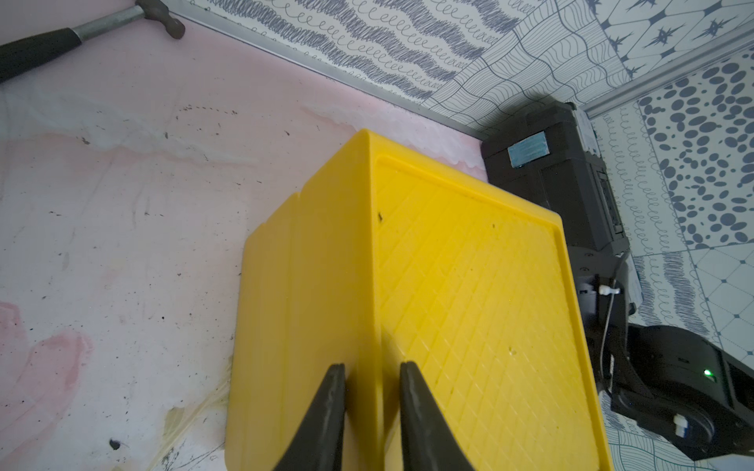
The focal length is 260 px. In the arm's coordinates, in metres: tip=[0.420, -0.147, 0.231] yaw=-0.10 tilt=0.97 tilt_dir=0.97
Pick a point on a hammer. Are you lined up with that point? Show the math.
Hammer: at (81, 33)
Spot straight below the gripper: (373, 380)
Gap right in the image ≈ -0.178 m
Gap up in the image ≈ 0.249 m
Image right, in the arm's axes = (cos(yaw), sin(yaw)) = (cos(-0.10), sin(-0.10)) = (0.995, -0.100)
Image up, in the arm's axes = (-sin(yaw), cos(yaw)) = (0.100, 0.995)
Move = gap right × image right + gap up × image up = -0.178 × (0.995, -0.100) + 0.249 × (0.100, 0.995) = (-0.152, 0.266) m
Goal = tip + move = (0.420, -0.147) + (-0.152, 0.266) = (0.268, 0.119) m
Distance to move = √((-0.152)² + 0.266²) = 0.306 m
Lined up (within 0.02 m)? 0.306 ≥ 0.02, so no
